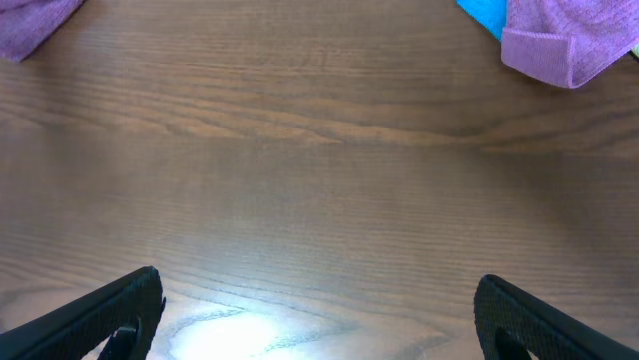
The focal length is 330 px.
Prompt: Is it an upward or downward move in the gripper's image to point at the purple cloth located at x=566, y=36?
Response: up

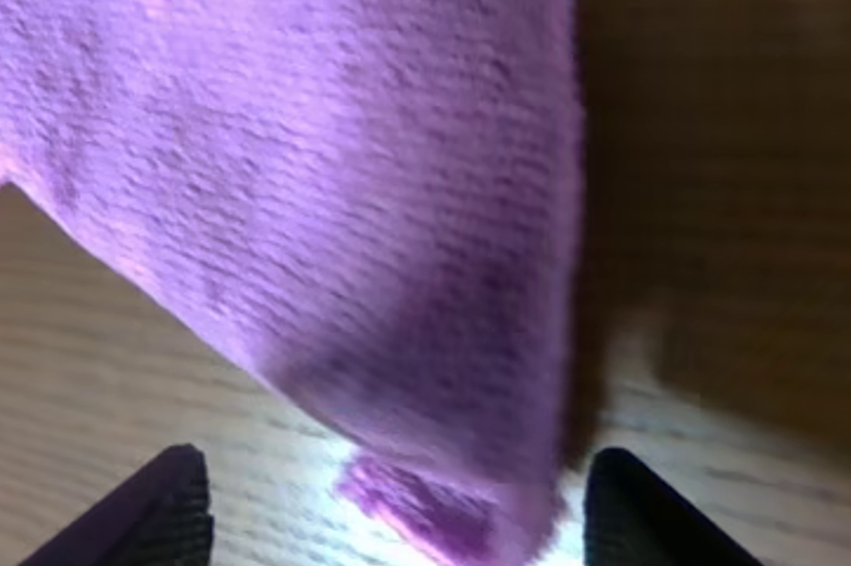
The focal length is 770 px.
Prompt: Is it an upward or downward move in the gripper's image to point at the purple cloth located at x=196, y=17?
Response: up

